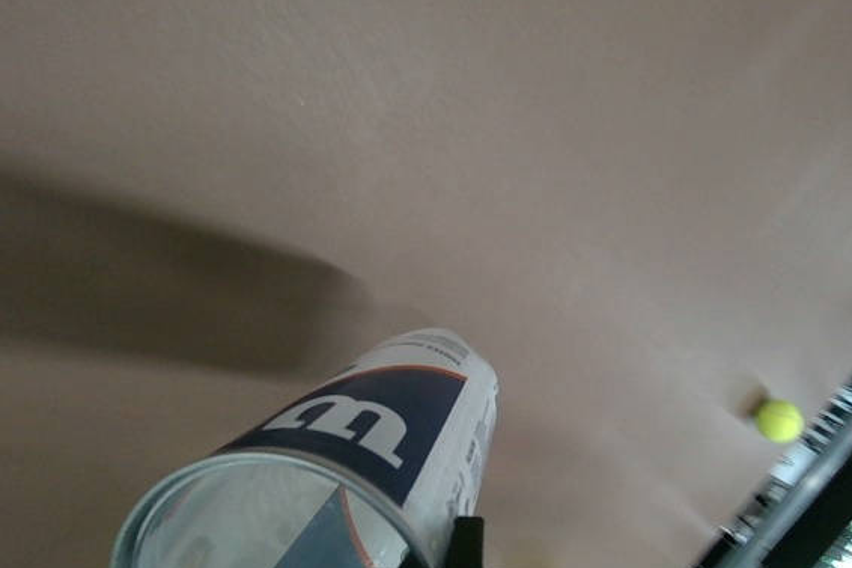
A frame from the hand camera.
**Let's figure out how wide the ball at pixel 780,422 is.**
I'd estimate 7.3 centimeters.

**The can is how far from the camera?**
I'd say 12.4 centimeters.

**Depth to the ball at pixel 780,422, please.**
Depth: 89.4 centimeters.

